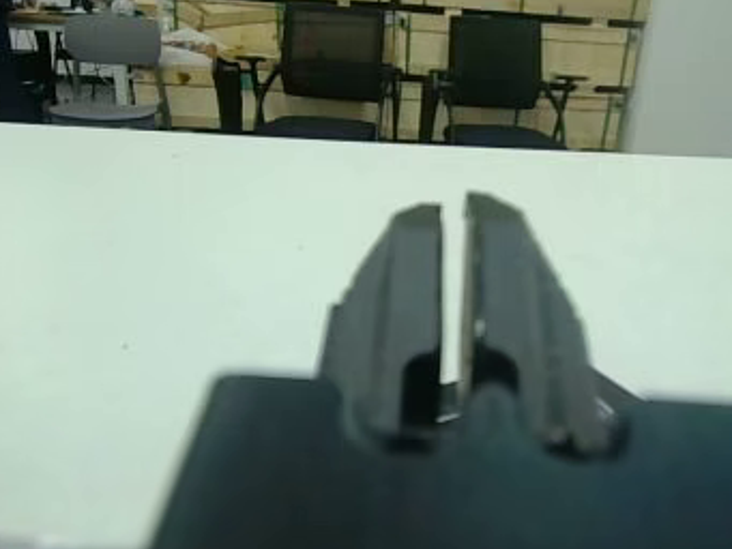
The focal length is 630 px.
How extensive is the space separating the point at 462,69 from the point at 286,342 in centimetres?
272.5

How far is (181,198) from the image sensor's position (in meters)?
0.468

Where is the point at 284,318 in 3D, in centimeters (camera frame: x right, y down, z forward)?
(-3.6, 2.0, 29.1)

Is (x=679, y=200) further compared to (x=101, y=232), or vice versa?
(x=679, y=200)

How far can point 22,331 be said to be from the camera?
10.94 inches

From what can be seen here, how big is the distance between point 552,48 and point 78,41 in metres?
2.104

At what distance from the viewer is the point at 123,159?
0.570m

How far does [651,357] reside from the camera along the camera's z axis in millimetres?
260

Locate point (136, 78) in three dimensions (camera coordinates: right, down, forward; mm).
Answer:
(-1063, -919, 3109)

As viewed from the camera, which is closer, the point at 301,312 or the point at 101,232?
the point at 301,312

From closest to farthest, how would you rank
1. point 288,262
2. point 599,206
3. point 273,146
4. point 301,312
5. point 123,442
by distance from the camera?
point 123,442
point 301,312
point 288,262
point 599,206
point 273,146

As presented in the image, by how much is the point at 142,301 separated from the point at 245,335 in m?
0.060

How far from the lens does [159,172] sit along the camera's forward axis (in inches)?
20.89

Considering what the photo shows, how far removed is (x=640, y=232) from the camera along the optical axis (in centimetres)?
42.0

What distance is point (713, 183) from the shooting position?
562 mm

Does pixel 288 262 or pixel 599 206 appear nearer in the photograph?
pixel 288 262

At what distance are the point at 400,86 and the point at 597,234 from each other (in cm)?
273.6

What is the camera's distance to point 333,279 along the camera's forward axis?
13.05 inches

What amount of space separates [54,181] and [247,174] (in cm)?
13.7

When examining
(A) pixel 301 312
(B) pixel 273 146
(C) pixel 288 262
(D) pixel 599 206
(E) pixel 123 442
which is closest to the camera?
(E) pixel 123 442

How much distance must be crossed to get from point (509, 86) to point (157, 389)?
2829 mm

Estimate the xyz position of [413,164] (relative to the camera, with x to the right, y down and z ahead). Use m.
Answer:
(0.044, -0.104, 0.591)

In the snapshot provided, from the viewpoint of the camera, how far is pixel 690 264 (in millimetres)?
363
